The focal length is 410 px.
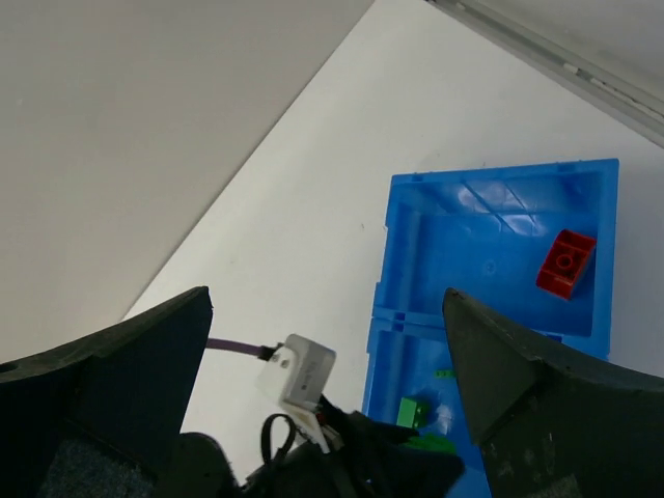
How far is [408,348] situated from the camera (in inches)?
19.43

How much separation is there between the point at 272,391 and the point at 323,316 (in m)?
0.324

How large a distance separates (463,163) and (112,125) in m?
0.515

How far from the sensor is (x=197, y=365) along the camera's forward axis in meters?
0.136

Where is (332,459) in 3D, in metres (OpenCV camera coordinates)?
(-0.006, 0.140, 0.265)

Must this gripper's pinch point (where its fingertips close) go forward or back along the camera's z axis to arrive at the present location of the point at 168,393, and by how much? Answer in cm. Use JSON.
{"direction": "back", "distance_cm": 3.6}

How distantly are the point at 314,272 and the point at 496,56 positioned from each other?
0.381 metres

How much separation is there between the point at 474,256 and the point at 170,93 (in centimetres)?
50.7

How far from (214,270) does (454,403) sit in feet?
1.604

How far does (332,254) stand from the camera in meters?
0.601

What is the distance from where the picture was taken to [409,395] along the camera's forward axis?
48.1 centimetres

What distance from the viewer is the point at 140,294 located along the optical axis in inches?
34.83

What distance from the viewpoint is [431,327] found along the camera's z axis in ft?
1.223

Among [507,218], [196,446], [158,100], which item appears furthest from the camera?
[158,100]

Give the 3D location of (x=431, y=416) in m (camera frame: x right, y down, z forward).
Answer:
(0.102, 0.194, 0.461)

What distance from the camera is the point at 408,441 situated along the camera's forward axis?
0.360m

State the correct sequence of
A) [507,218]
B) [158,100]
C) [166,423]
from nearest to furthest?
[166,423] → [507,218] → [158,100]

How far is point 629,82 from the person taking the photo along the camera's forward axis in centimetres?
43.6

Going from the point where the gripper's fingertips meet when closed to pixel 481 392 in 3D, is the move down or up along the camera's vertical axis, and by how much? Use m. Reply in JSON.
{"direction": "down", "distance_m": 0.020}

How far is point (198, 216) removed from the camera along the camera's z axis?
32.31 inches

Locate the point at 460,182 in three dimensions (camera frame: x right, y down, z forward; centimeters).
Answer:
(11.5, -6.2, 39.3)

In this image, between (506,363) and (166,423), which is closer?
(506,363)

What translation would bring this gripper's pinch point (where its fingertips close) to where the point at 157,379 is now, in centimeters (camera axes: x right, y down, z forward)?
(-4.3, 1.6, -4.2)

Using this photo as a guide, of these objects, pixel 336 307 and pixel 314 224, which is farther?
pixel 314 224

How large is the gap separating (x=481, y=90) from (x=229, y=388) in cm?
58.1

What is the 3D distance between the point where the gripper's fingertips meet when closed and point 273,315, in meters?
0.511

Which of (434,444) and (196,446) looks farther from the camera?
(434,444)
